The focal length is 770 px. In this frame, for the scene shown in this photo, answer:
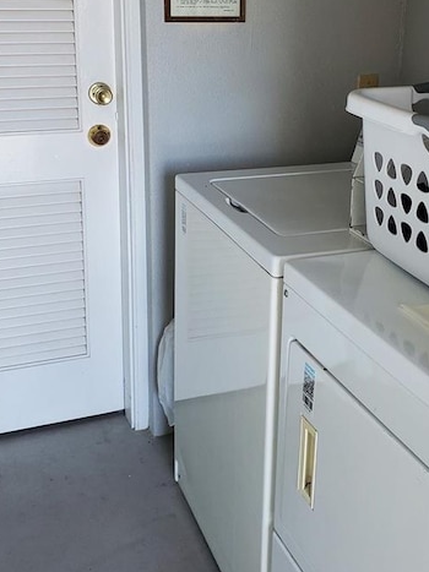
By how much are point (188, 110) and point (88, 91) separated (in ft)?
0.97

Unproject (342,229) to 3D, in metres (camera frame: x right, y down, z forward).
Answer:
(0.27, -0.12, 1.57)

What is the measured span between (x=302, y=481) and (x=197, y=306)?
2.05 ft

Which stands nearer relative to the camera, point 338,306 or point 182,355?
point 338,306

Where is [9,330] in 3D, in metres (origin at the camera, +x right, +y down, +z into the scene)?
(-0.62, 0.13, 2.44)

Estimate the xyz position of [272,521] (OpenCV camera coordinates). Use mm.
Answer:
(119, 464, 1589)

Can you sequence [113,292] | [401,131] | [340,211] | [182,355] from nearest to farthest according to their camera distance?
[401,131] → [340,211] → [182,355] → [113,292]

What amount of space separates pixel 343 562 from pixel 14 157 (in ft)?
4.89

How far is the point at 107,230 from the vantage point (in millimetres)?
2410

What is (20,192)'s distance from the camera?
229 centimetres

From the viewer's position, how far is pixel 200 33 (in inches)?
84.2

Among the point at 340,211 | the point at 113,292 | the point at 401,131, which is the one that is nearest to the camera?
the point at 401,131

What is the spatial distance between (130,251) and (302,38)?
32.4 inches

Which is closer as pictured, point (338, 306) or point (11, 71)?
point (338, 306)

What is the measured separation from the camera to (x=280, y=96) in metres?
2.27

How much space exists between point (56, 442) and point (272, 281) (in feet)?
4.42

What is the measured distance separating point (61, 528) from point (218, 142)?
3.76ft

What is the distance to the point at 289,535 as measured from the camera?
4.92ft

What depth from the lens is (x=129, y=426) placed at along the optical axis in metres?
2.60

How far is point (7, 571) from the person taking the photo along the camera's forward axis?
2.05m

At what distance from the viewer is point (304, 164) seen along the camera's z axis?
2.34m

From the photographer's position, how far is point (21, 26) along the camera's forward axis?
212 cm

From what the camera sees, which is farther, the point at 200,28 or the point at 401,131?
the point at 200,28
